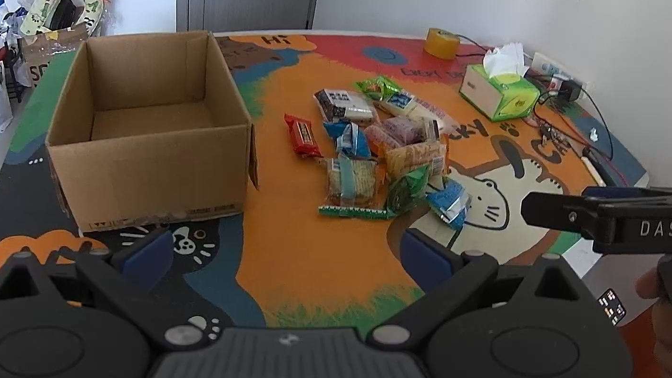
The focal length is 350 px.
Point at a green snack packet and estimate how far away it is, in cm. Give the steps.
Position in the image: (406, 191)
Edges: (400, 214), (412, 170)
Span in the image = √((412 − 400)² + (214 − 170)²) = 46 px
Physical span ≈ 4.3 cm
Distance from the camera = focal length × physical span ÷ span in the image = 350 × 4.3 ÷ 46 = 32.7 cm
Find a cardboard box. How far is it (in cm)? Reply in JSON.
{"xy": [150, 137], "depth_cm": 22.4}
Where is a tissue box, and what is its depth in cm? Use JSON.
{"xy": [506, 96], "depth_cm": 48.7}
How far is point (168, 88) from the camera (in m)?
0.41
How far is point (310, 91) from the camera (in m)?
0.51
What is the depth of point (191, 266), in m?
0.26
